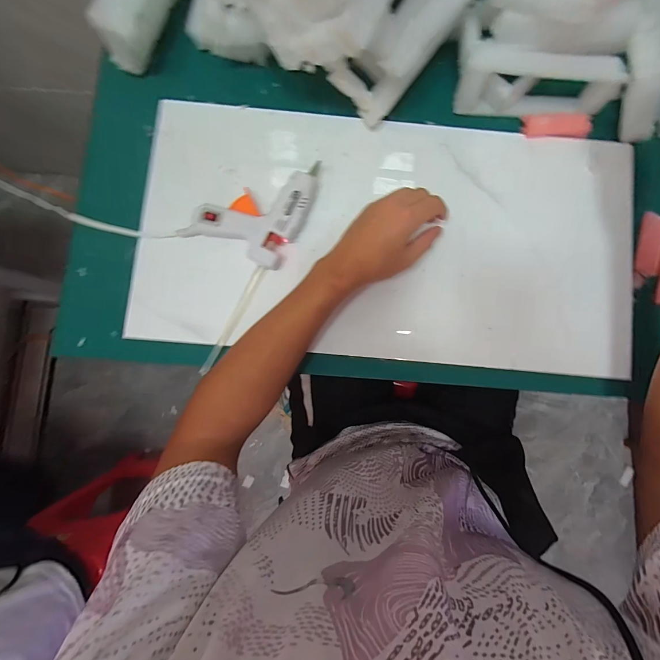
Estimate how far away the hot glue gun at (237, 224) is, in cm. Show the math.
Edge pixels: (176, 233), (318, 180)
Physical size ≈ 18.0 cm
Size in pixels = √((318 - 176)² + (233 - 180)²) = 152 px
Focal length ≈ 320 px
Depth = focal length × physical size / size in pixels = 320 × 18.0 / 152 = 37.9 cm
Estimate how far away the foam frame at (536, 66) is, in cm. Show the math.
Edge pixels: (457, 62), (628, 76)
Physical size ≈ 20.8 cm
Size in pixels = √((628 - 457)² + (76 - 62)²) = 172 px
Depth = focal length × physical size / size in pixels = 320 × 20.8 / 172 = 38.7 cm
